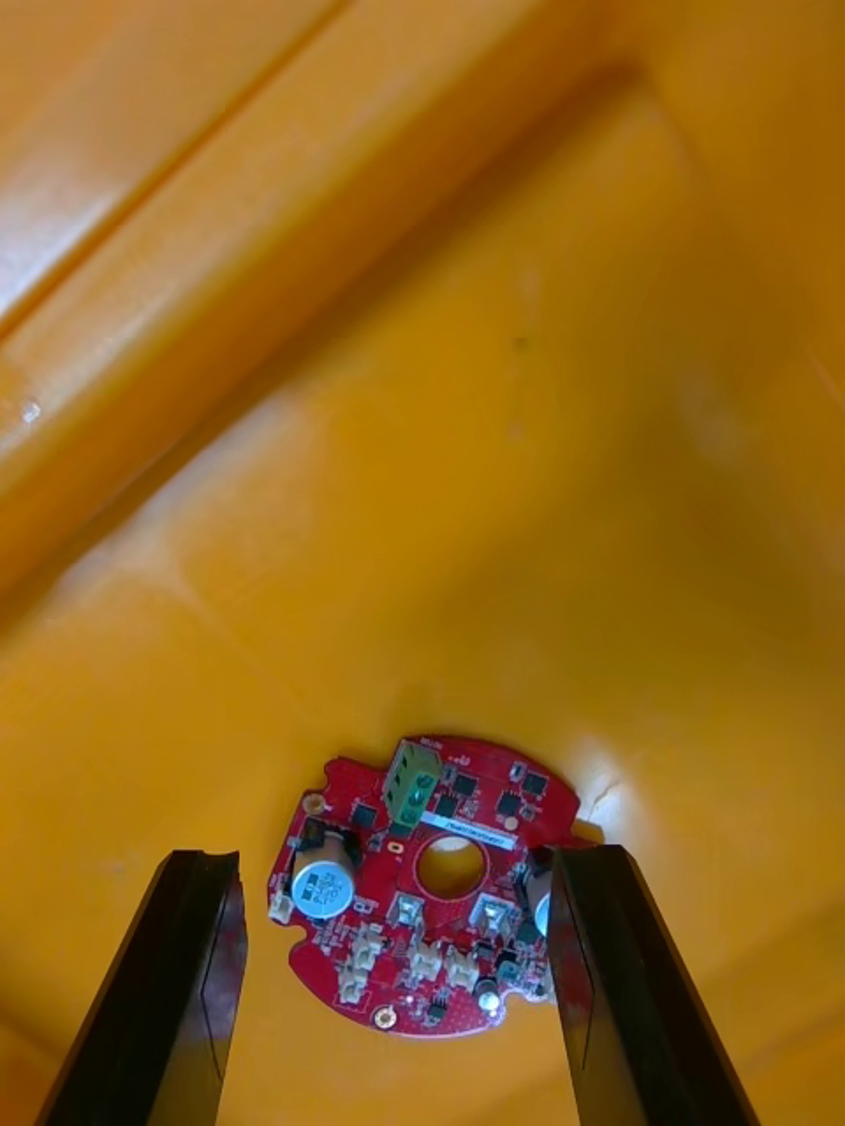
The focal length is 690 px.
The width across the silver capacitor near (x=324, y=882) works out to 1.5 cm.
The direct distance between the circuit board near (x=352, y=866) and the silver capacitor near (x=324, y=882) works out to 0.9 cm.
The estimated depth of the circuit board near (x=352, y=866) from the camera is 17.5 cm.
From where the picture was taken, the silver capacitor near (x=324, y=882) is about 16.9 cm away.
